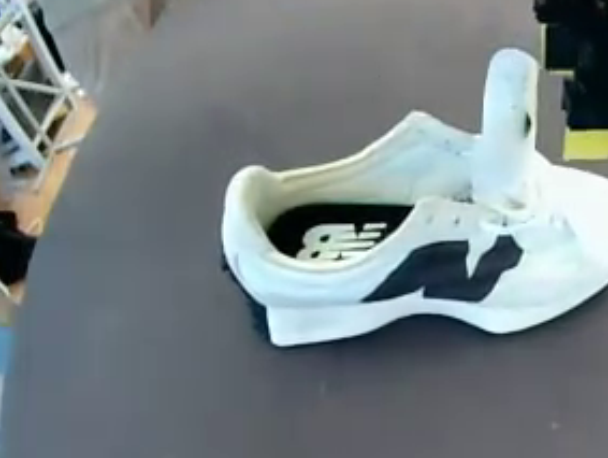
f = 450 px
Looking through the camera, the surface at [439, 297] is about twenty-seven centimetres away.
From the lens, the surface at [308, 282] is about twenty-five centimetres away.
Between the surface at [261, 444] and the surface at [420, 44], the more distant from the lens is the surface at [420, 44].
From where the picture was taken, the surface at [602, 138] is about sixteen centimetres away.
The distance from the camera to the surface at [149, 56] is sixty-one centimetres.
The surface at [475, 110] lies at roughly forty-one centimetres from the camera.
